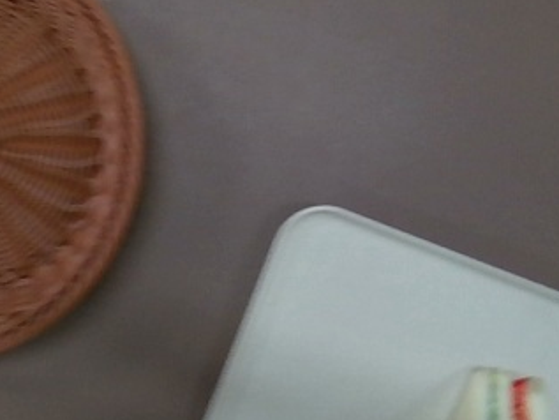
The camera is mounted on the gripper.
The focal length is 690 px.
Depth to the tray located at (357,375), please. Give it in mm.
Approximately 494 millimetres
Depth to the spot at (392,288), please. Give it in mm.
Approximately 493 millimetres
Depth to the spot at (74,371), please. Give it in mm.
Approximately 488 millimetres
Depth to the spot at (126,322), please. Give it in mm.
Approximately 488 millimetres
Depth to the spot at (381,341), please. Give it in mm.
Approximately 493 millimetres
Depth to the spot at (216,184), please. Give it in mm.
Approximately 488 millimetres
